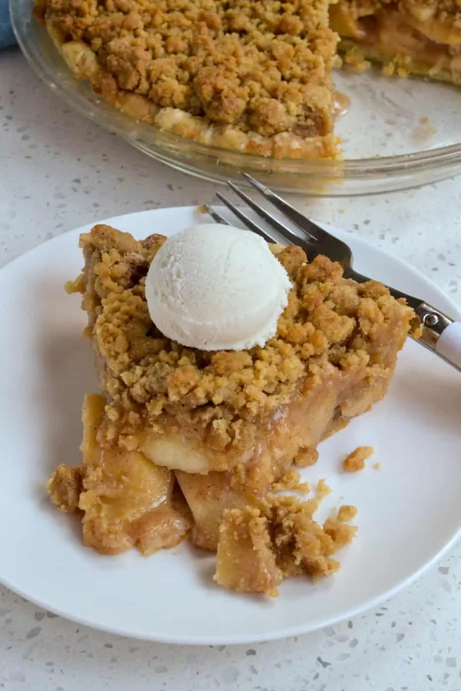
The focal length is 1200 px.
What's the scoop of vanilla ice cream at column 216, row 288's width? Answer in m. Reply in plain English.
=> The scoop of vanilla ice cream at column 216, row 288 measures 0.047 metres across.
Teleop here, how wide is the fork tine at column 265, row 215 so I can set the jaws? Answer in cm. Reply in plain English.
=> In reality, the fork tine at column 265, row 215 is 0.3 centimetres wide.
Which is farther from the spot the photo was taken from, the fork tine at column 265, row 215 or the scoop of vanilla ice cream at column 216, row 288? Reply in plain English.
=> Comparing the scoop of vanilla ice cream at column 216, row 288 and the fork tine at column 265, row 215, the more distant object is the fork tine.
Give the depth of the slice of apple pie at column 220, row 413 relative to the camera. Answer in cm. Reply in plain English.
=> The distance from the camera to the slice of apple pie at column 220, row 413 is 39.8 centimetres.
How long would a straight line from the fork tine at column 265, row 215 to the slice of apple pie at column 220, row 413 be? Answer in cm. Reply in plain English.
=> The direct distance between the fork tine at column 265, row 215 and the slice of apple pie at column 220, row 413 works out to 12.6 centimetres.
